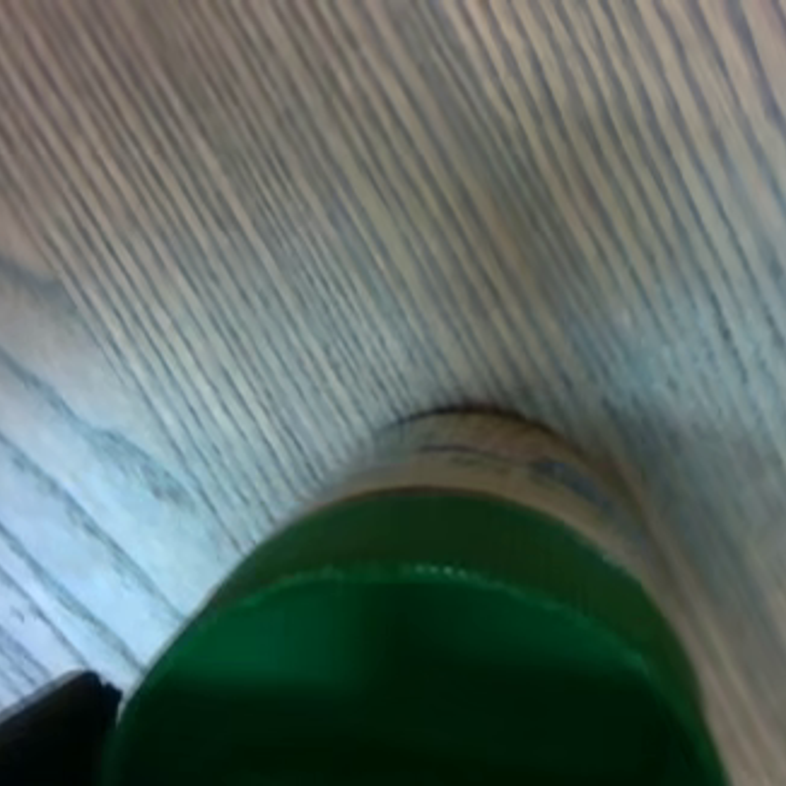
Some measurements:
(1) Aligning with the green lid. Lateral correction? Vertical correction?
Solution: left by 0.6 cm and up by 1.4 cm
